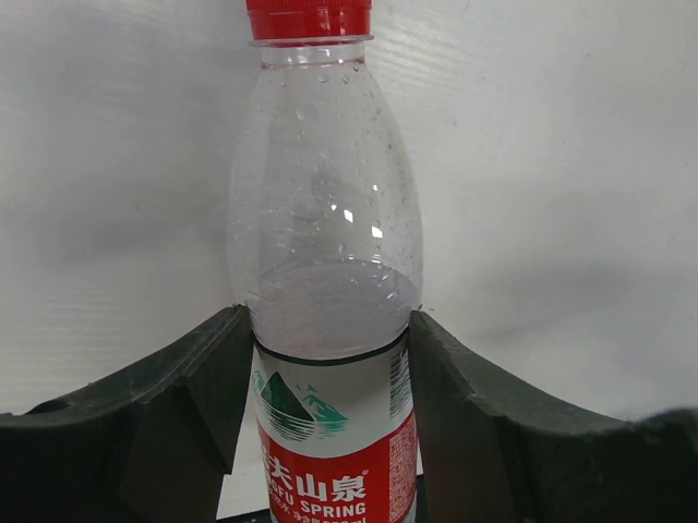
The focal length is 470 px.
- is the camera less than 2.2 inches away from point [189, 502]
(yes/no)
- No.
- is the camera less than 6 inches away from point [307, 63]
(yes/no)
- Yes.
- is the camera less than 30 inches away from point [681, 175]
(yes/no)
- Yes.
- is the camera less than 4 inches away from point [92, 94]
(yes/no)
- No.
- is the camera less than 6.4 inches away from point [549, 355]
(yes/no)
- No.
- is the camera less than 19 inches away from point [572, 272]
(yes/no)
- Yes.
